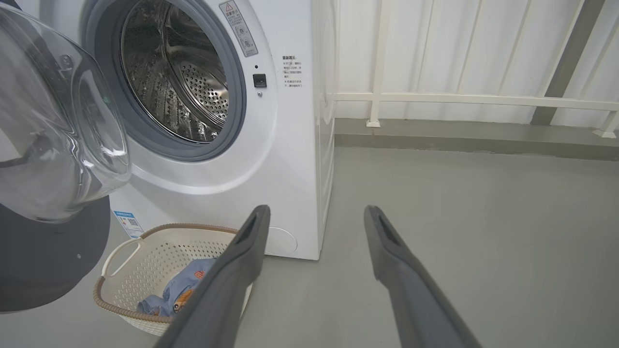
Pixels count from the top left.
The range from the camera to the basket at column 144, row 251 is 54.4 cm.
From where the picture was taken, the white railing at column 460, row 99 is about 105.5 cm away.
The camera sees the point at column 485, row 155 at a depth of 102.0 cm.
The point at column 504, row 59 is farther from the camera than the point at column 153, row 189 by 41.7 cm.
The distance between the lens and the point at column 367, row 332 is 46.8 cm.
